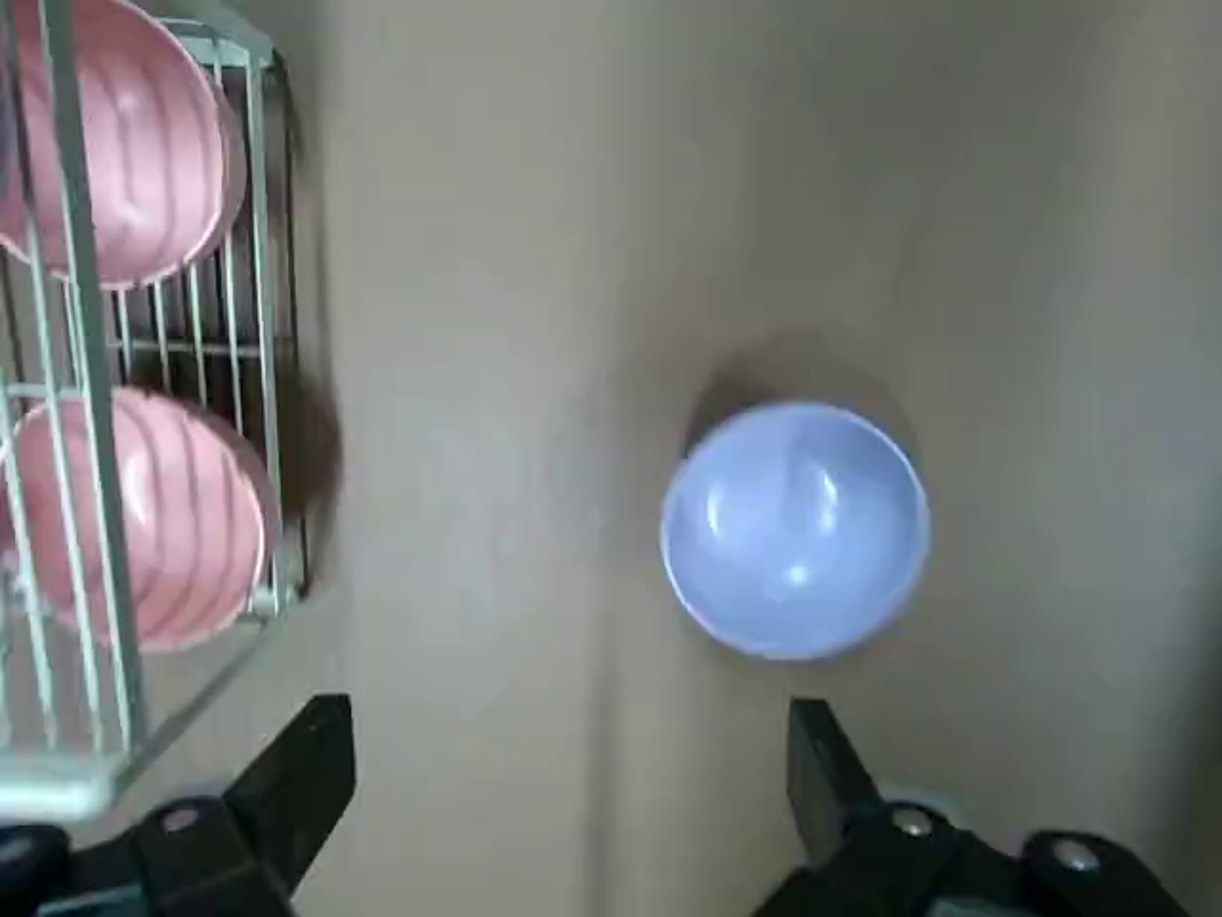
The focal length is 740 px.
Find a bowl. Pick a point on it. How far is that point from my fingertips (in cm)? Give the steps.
Where the fingertips would meet: pixel (575, 709), depth ≈ 15.6 cm
Bowl: pixel (795, 511), depth ≈ 41.8 cm
Forward = object depth − fingertip depth = 41.8 − 15.6 = 26.2 cm
Right of the fingertips ≈ 11.0 cm
Down from the fingertips ≈ -2.7 cm
Straight-line distance = √(forward² + right² + down²) = √(26.2² + 11.0² + (-2.7)²) = 28.5 cm
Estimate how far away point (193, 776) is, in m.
0.485
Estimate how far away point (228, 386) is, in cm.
41.6
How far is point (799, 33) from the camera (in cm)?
37.2
